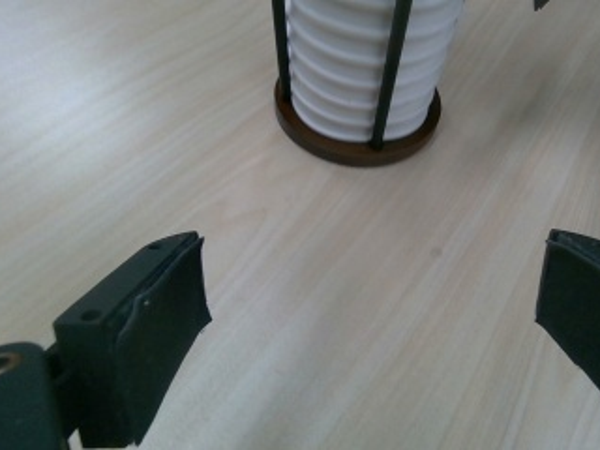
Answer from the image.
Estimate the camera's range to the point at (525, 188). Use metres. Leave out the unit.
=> 0.240
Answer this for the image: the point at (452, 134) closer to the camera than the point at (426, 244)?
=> no
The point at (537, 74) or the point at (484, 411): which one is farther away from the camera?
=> point at (537, 74)
